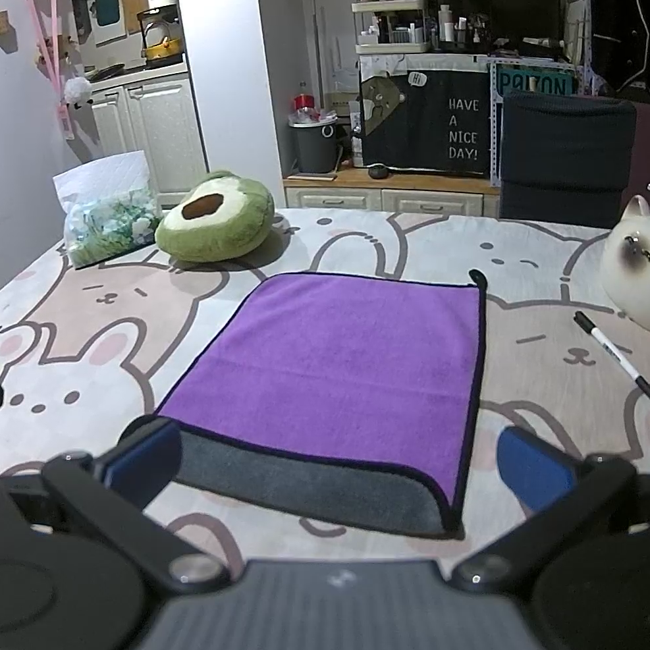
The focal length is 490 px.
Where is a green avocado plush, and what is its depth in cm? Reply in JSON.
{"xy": [222, 219], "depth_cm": 65.6}
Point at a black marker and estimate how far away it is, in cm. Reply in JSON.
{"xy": [584, 321], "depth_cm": 51.4}
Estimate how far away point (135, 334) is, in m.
0.58
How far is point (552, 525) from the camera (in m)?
0.07
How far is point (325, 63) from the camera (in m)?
2.48
